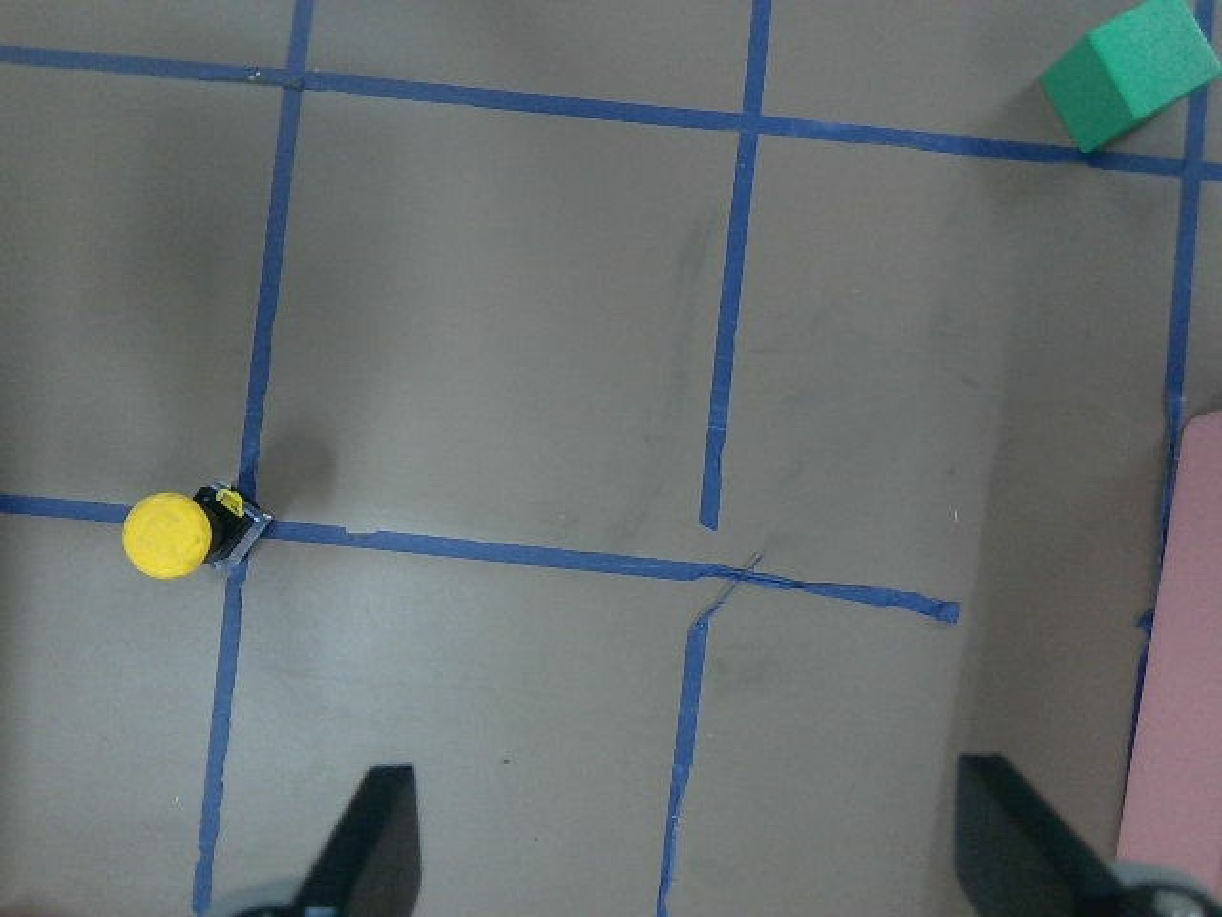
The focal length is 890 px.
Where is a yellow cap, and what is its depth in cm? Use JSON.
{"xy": [167, 530], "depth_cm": 39.7}
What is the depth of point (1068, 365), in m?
0.464
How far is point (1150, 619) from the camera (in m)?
0.462
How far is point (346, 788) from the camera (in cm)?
46.5
